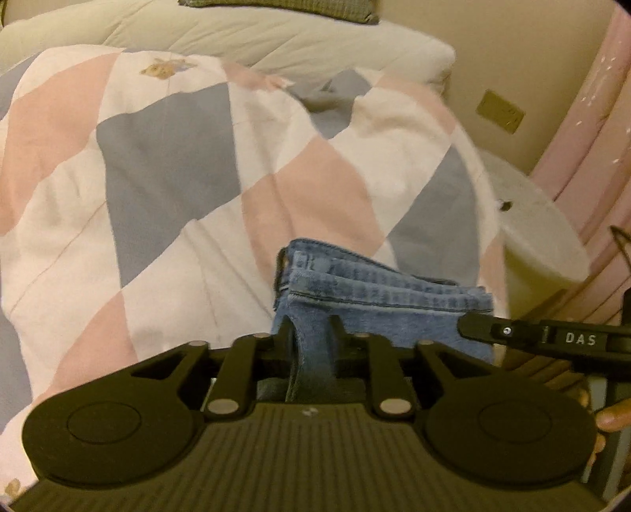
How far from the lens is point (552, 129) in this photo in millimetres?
690

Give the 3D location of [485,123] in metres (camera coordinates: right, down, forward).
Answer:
(0.526, -0.407, 0.738)

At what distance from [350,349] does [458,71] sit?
0.843 metres

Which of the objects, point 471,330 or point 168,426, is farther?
point 471,330

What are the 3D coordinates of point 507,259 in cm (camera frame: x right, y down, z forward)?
(38.5, 0.7, 50.2)

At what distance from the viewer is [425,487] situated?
3.7 cm

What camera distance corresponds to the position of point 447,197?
0.247 m

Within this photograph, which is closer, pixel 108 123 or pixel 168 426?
pixel 168 426

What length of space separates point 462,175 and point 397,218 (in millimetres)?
104

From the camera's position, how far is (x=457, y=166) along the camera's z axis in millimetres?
263

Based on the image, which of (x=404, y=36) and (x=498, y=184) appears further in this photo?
(x=498, y=184)

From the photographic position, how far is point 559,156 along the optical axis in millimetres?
661

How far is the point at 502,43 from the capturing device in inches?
21.02

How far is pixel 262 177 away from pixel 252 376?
0.602 ft

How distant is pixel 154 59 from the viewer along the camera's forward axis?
0.223m

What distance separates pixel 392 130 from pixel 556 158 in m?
0.821

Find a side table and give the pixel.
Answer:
(544,232)

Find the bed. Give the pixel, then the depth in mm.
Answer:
[166,166], 195 mm

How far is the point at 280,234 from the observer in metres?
0.226
